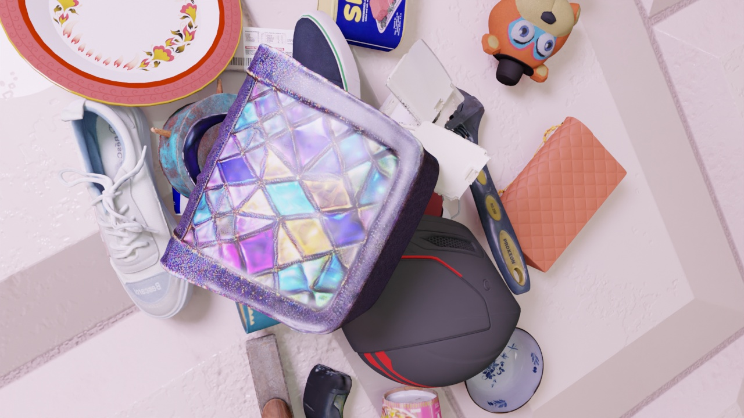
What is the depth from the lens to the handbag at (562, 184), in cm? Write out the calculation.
Edges: (612, 156), (526, 263)
True span parallel to the image plane ≈ 18.0 cm
Span in the image = √((612 − 526)² + (263 − 156)²) = 137 px
Focal length ≈ 530 px
Depth = focal length × true span / span in the image = 530 × 18.0 / 137 = 69.6 cm
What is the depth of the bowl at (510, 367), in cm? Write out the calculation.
Edges: (537, 342), (477, 405)
True span parallel to the image plane ≈ 11.5 cm
Span in the image = √((537 − 477)² + (405 − 342)²) = 87 px
Depth = focal length × true span / span in the image = 530 × 11.5 / 87 = 70.1 cm
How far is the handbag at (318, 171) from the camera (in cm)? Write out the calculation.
Edges: (357, 97), (254, 308)
True span parallel to the image plane ≈ 20.9 cm
Span in the image = √((357 − 254)² + (308 − 97)²) = 235 px
Depth = focal length × true span / span in the image = 530 × 20.9 / 235 = 47.1 cm
